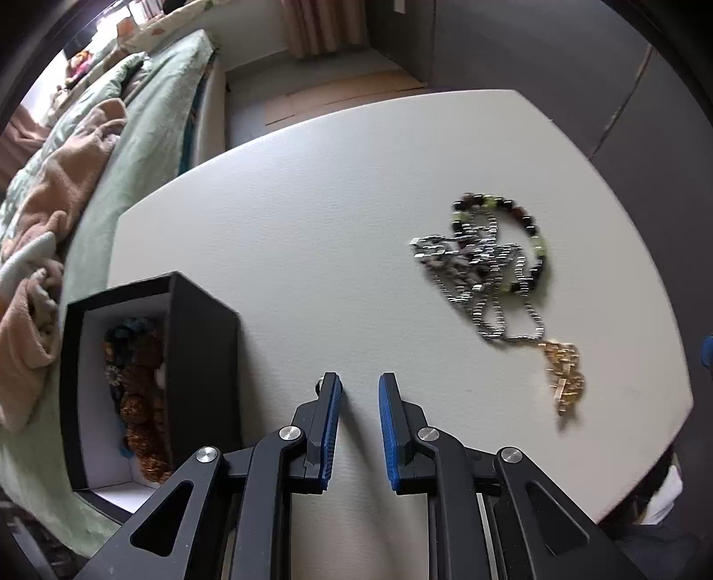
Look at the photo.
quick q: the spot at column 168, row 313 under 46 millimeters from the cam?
Nope

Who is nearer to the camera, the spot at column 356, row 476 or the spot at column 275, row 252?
The spot at column 356, row 476

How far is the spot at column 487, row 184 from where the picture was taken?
About 156 millimeters

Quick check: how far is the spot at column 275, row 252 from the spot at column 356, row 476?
About 130 millimeters

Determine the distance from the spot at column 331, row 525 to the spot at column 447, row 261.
About 150 millimeters

